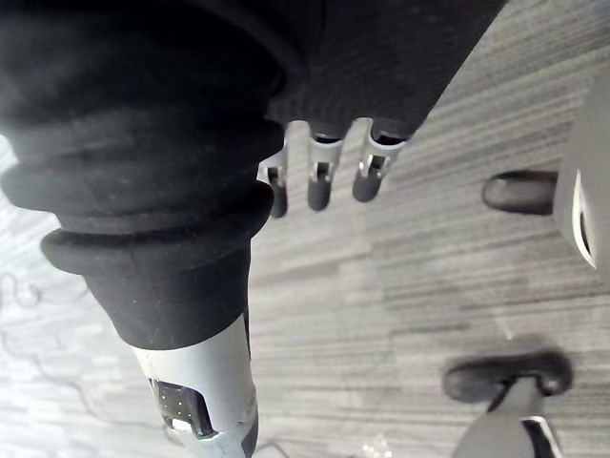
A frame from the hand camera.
how far away is the spot at pixel (x=370, y=309) from the camera in this shot
[millimetres] Reply in plain English. The camera is separated from the spot at pixel (x=370, y=309) by 638 mm.
I'd like to know which is nearer the camera: the spot at pixel (x=438, y=86) or the spot at pixel (x=42, y=121). Reply in plain English. Comparing the spot at pixel (x=438, y=86) and the spot at pixel (x=42, y=121), the smaller distance from the camera belongs to the spot at pixel (x=42, y=121).
How much distance separates the camera from the spot at pixel (x=338, y=342) in millimetres? Reply in plain English. From where the picture was taken, the spot at pixel (x=338, y=342) is about 675 mm away.
Measure how far the spot at pixel (x=568, y=84) and the spot at pixel (x=270, y=262) are from each other. [millimetres] Reply in plain English. A string stretched from the spot at pixel (x=568, y=84) to the spot at pixel (x=270, y=262) would measure 668 mm.
Please report the distance between the lens and the spot at pixel (x=568, y=84). [millimetres] Reply in plain English. The camera is separated from the spot at pixel (x=568, y=84) by 479 mm.
